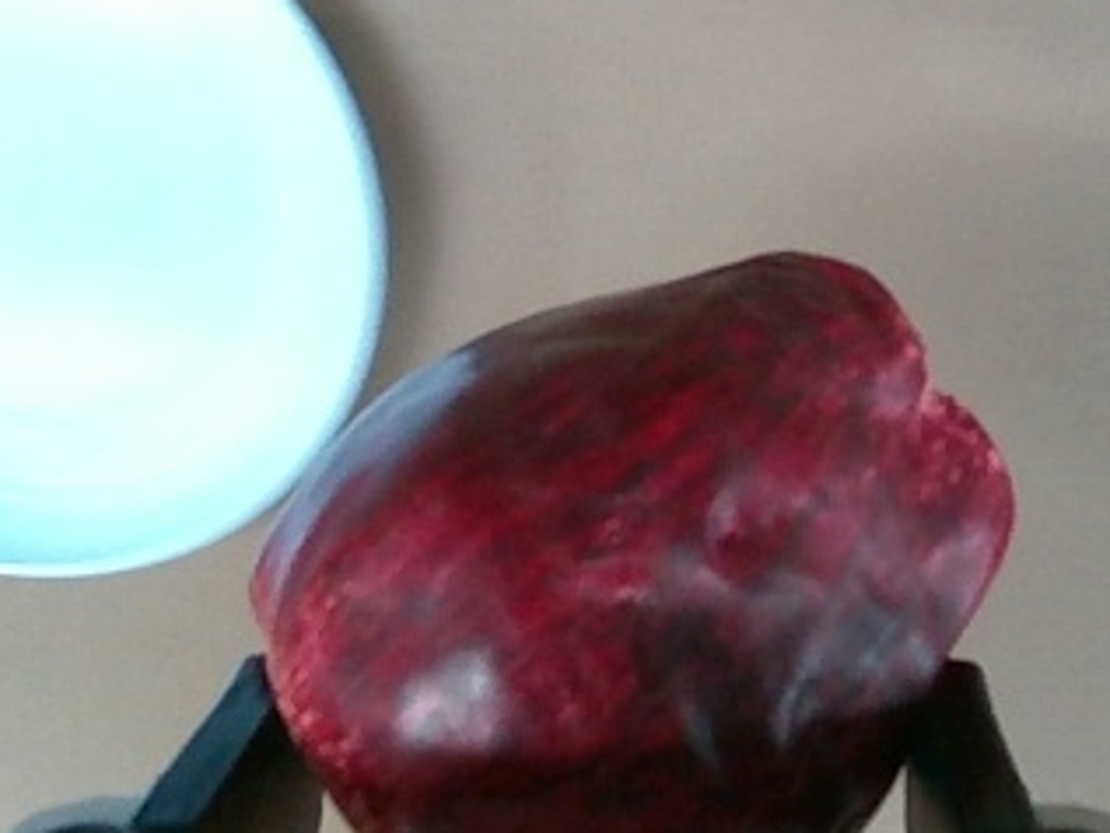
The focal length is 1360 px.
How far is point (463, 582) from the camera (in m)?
0.13
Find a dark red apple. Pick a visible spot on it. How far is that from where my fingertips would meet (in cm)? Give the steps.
Where the fingertips would meet: at (608, 766), depth ≈ 16.4 cm
Dark red apple: at (618, 596), depth ≈ 12.5 cm
Ahead = object depth − fingertip depth = 12.5 − 16.4 = -3.9 cm
Right of the fingertips ≈ 0.3 cm
Down from the fingertips ≈ -3.1 cm
Straight-line distance = √(ahead² + right² + down²) = √((-3.9)² + 0.3² + (-3.1)²) = 5.0 cm
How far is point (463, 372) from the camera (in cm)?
14.8
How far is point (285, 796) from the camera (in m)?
0.14
